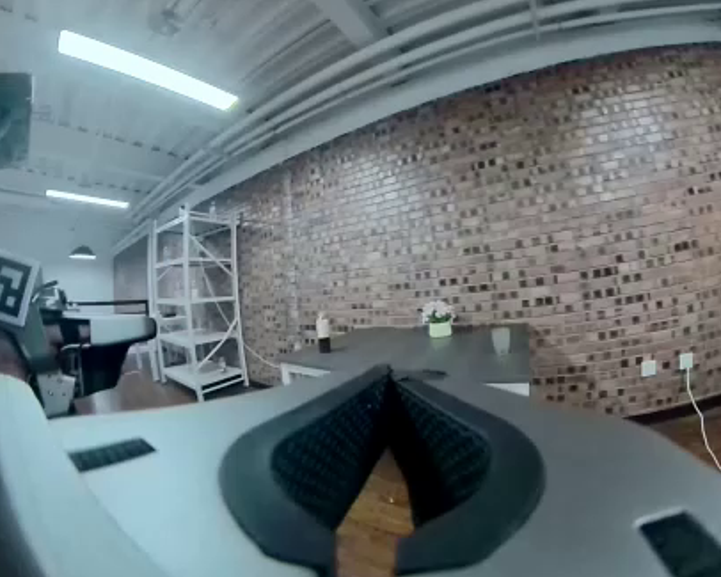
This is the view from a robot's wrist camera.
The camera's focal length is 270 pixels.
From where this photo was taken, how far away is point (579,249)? 1.23 metres
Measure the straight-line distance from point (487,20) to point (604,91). 0.92 metres
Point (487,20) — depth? 1.08 metres
